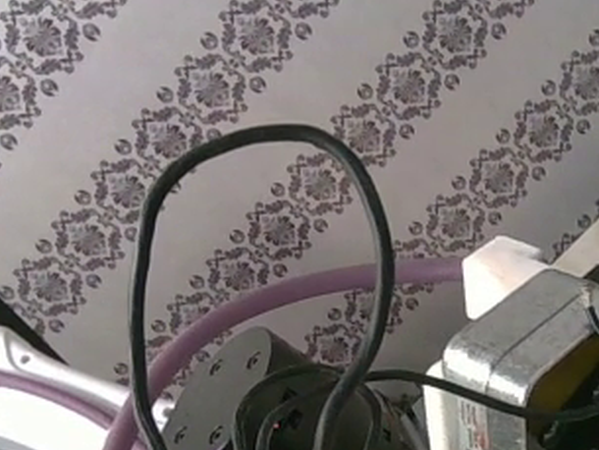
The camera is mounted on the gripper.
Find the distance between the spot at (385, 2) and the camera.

70.4 centimeters, roughly.

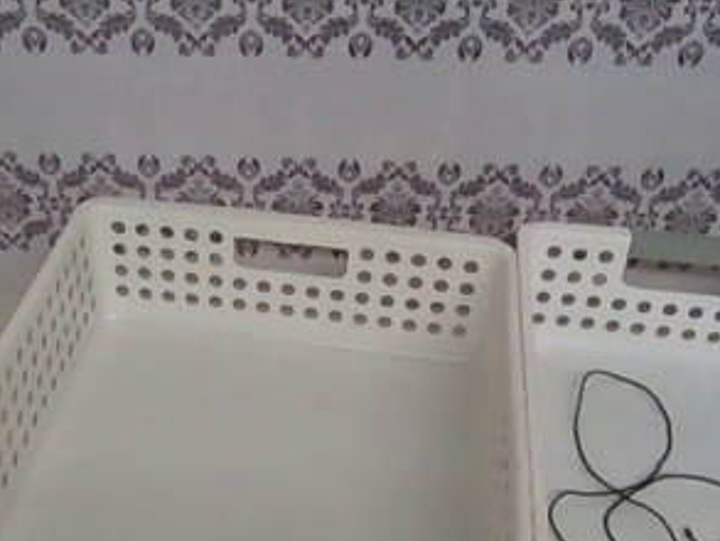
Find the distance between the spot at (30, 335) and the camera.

48.5 centimeters, roughly.

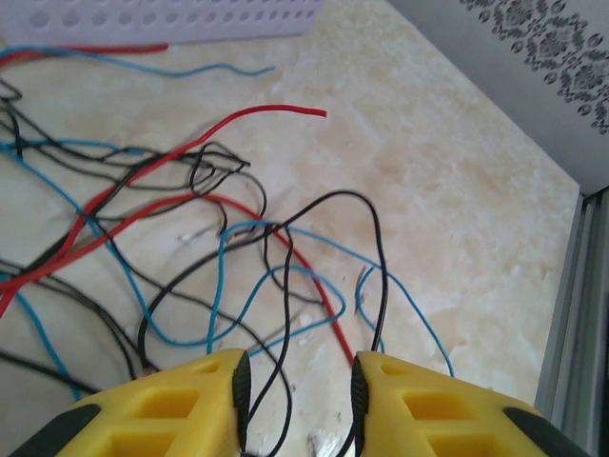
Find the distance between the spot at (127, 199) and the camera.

18.5 centimeters, roughly.

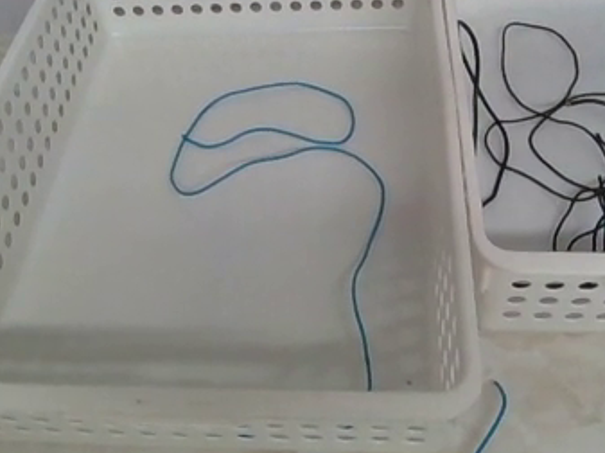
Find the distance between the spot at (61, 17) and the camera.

46.0 centimeters, roughly.

